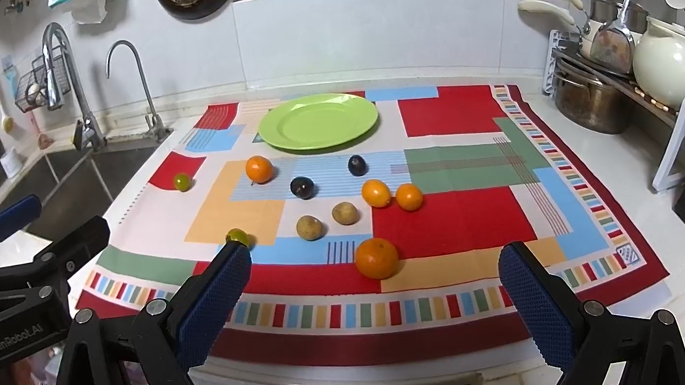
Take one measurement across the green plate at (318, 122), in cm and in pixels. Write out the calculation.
Physical size: about 21.9 cm
Edges: (258, 128), (378, 117)
Size in the image = sqrt((378 - 258)^2 + (128 - 117)^2) = 121 px
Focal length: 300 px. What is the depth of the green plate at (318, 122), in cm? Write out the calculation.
Distance from the camera = focal length * physical size / size in the image = 300 * 21.9 / 121 = 54.3 cm
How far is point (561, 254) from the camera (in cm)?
27.4
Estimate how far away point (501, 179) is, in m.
0.393
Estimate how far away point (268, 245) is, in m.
0.312
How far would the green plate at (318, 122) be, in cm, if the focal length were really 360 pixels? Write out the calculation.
Distance from the camera = focal length * physical size / size in the image = 360 * 21.9 / 121 = 65.2 cm
